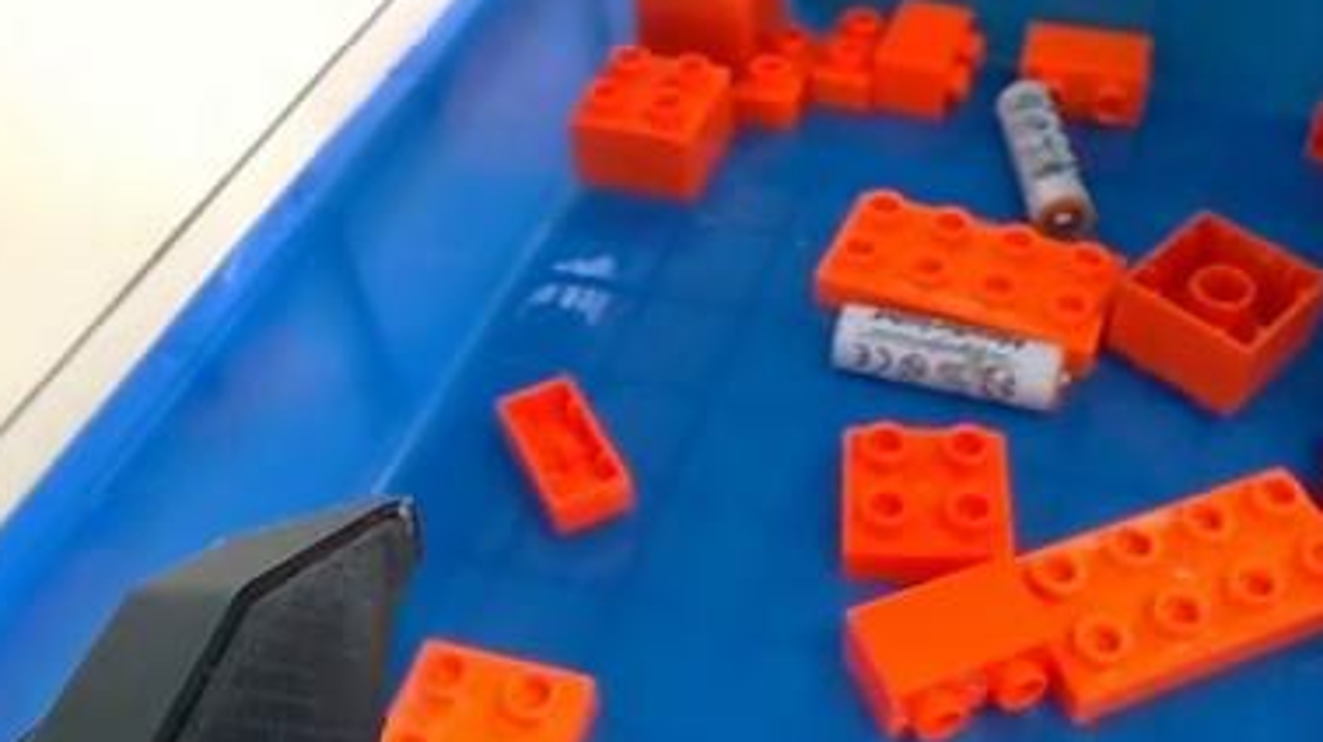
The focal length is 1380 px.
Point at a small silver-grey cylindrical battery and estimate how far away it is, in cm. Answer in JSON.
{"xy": [897, 348], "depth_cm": 27.5}
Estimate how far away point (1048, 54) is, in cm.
33.6
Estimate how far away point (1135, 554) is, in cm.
23.9
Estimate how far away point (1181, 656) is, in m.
0.226
